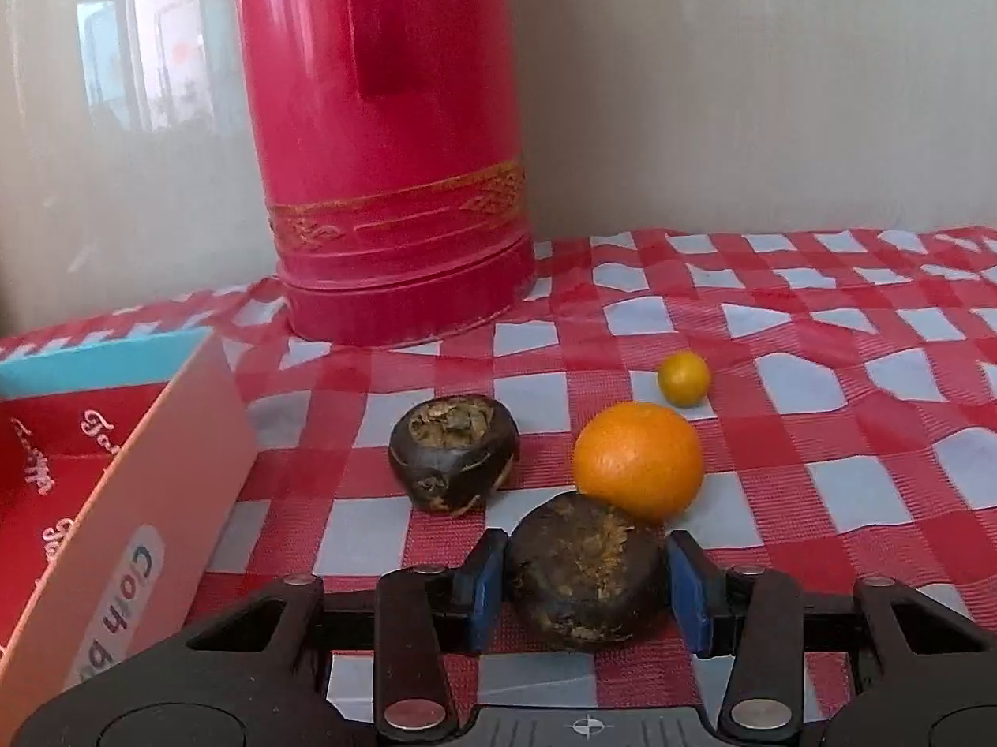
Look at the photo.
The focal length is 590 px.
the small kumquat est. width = 21mm
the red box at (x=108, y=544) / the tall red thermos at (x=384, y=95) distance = 202mm
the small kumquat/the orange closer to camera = The orange
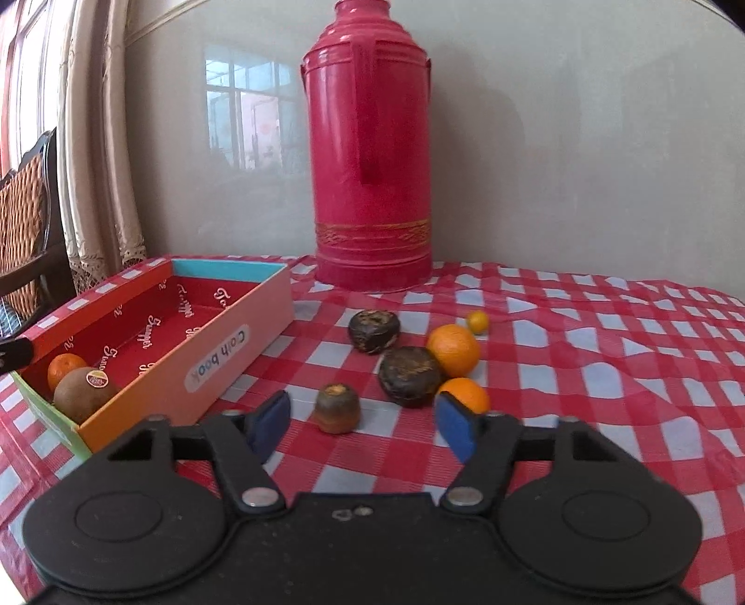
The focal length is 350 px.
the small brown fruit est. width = 28mm
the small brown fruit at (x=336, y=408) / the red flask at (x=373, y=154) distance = 241mm
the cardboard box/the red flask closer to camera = The cardboard box
